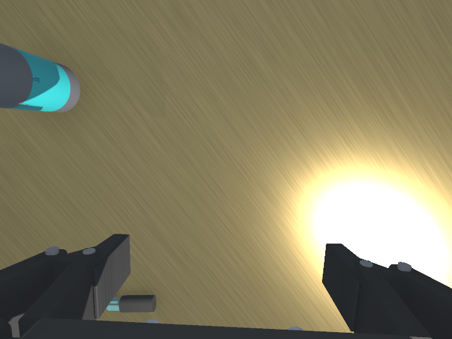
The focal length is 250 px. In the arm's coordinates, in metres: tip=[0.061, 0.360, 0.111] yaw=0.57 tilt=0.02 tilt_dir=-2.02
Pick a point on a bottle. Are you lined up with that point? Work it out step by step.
Bottle: pixel (35, 82)
Going straight down, the gripper lands at: (231, 190)
Error right in the picture ≈ -0.153 m
Error up in the picture ≈ 0.093 m
Picture right, in the arm's axes = (cos(yaw), sin(yaw)) = (cos(0.57), sin(0.57)) = (0.842, 0.540)
Picture up, in the arm's axes = (-sin(yaw), cos(yaw)) = (-0.540, 0.842)
Move = error right × picture right + error up × picture up = -0.153 × (0.842, 0.540) + 0.093 × (-0.540, 0.842) = (-0.179, -0.004) m
New position = tip + move = (0.061, 0.360) + (-0.179, -0.004) = (-0.118, 0.356) m
Distance to move = √((-0.179)² + (-0.004)²) = 0.179 m
Lined up (within 0.02 m)? 0.179 ≥ 0.02, so no
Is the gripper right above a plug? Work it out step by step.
Plug: pixel (133, 304)
Going straight down, the gripper lands at: (231, 190)
Error right in the picture ≈ -0.101 m
Error up in the picture ≈ -0.128 m
Picture right, in the arm's axes = (cos(yaw), sin(yaw)) = (cos(0.57), sin(0.57)) = (0.842, 0.540)
Picture up, in the arm's axes = (-sin(yaw), cos(yaw)) = (-0.540, 0.842)
Move = error right × picture right + error up × picture up = -0.101 × (0.842, 0.540) + (-0.128) × (-0.540, 0.842) = (-0.016, -0.162) m
New position = tip + move = (0.061, 0.360) + (-0.016, -0.162) = (0.045, 0.198) m
Distance to move = √((-0.016)² + (-0.162)²) = 0.163 m
Lined up (within 0.02 m)? 0.163 ≥ 0.02, so no
